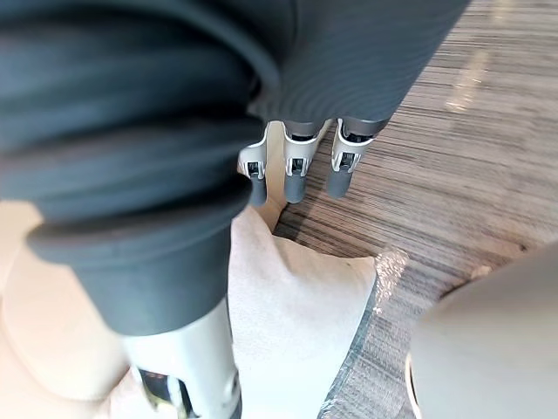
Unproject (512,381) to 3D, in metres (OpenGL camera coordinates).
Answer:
(0.109, -0.072, -0.118)

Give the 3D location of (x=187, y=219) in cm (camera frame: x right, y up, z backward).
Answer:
(-1.7, 0.0, -5.4)

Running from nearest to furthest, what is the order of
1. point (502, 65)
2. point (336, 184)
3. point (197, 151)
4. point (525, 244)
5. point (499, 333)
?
1. point (197, 151)
2. point (499, 333)
3. point (336, 184)
4. point (525, 244)
5. point (502, 65)

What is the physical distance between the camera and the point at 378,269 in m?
0.581

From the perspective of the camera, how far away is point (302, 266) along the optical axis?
1.393 feet

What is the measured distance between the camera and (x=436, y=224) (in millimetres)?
553

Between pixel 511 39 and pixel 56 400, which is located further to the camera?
pixel 511 39

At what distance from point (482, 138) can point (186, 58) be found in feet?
2.288

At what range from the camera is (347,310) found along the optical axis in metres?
0.499

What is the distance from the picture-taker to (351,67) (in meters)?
0.068

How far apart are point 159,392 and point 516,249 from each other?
2.083 ft

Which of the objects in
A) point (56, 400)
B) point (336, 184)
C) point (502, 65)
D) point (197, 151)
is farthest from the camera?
point (502, 65)

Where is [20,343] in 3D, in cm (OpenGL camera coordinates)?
(-39.0, -18.8, -40.5)

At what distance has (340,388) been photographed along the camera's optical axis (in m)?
0.558

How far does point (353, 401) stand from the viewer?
0.541 metres

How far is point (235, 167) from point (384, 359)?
1.970 ft

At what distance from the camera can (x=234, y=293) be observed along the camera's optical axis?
0.358 meters

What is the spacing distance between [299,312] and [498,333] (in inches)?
12.06

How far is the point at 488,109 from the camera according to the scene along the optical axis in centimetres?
56.0

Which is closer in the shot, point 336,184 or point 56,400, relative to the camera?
point 336,184

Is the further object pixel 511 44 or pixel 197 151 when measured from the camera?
pixel 511 44

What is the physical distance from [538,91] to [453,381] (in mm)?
690
